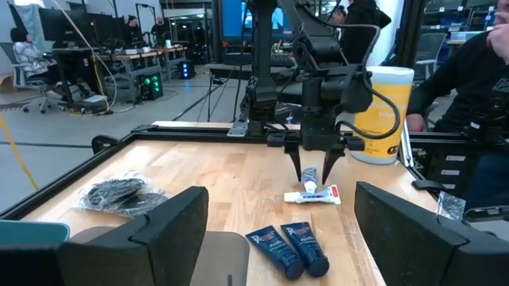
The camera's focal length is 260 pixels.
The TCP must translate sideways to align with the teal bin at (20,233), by twenty-nine centimetres left.
